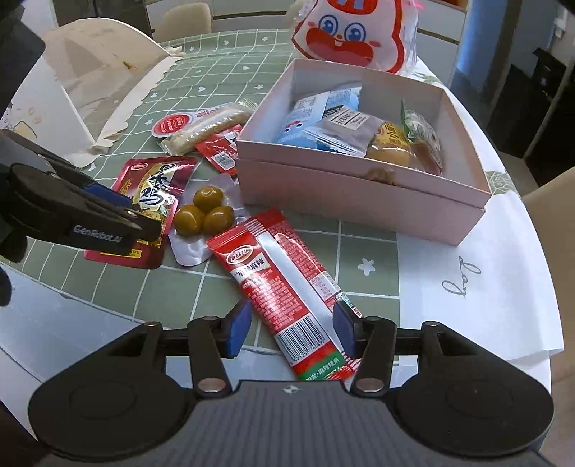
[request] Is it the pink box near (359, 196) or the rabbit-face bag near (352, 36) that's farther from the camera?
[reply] The rabbit-face bag
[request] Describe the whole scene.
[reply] A table with a green and white striped cover holds a pinkish open box with several packages inside. Several packets, many of them red, and a clear bag of round brownish items lie on the table, and a red and white bag with a cartoon face sits behind the box. Black gripper parts show at the bottom and left, and there are chairs around the table.
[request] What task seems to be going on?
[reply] A gripper seems to be picking up packaged items from the table to put them in the box.
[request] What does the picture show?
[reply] It shows a black gripper reaching toward a red and silver packet on a table, near an open box of packaged items.
